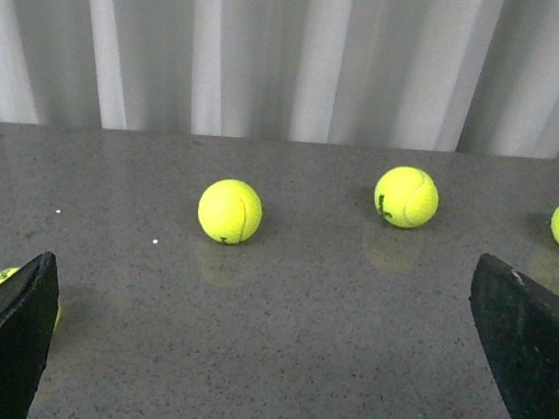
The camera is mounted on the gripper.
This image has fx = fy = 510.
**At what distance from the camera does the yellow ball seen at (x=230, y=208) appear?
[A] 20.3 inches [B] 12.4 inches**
[A]

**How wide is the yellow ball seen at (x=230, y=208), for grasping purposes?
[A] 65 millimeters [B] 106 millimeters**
[A]

